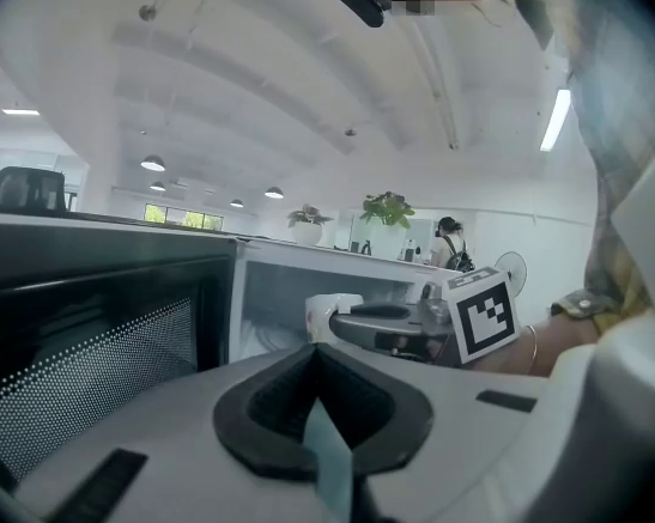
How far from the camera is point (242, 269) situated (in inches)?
9.19

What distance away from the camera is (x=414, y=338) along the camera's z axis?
16.5cm

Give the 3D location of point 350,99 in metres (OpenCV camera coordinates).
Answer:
(0.441, -2.733, 2.412)

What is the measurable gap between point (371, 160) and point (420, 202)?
61.60 inches

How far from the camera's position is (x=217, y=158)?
3970mm

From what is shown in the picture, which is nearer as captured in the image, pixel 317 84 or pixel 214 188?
pixel 317 84

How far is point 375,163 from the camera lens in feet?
12.771

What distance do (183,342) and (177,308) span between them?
0.045 metres

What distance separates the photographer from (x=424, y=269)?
0.302m

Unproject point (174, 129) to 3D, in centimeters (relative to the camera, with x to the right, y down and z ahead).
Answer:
(-338.5, -293.4, 261.3)

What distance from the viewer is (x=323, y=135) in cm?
341.0

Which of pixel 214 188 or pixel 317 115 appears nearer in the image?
pixel 317 115

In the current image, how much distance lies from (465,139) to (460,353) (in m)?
4.117

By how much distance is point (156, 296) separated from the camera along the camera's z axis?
96 millimetres

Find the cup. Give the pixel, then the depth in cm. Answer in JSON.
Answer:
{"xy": [329, 312], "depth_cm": 23.0}

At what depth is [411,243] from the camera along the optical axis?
3.984m

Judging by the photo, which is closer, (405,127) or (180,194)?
(405,127)

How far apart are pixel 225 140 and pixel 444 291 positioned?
16.470 ft
